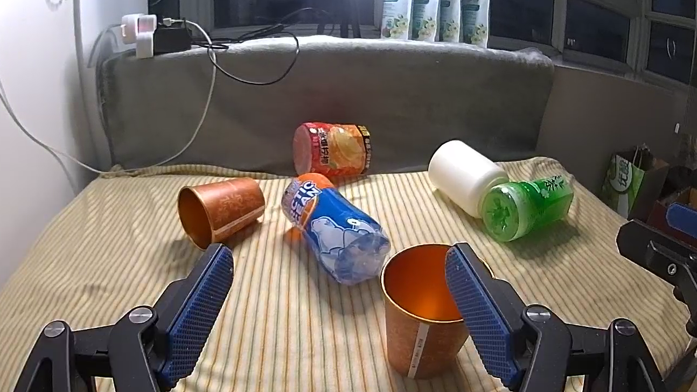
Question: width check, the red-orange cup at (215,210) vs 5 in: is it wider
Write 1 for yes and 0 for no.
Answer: 0

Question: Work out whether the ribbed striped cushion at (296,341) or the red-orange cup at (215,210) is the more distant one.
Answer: The red-orange cup is the more distant one.

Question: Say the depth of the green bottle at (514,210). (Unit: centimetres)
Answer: 31.8 cm.

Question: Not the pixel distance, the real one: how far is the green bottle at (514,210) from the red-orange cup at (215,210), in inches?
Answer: Somewhere around 12.3 in.

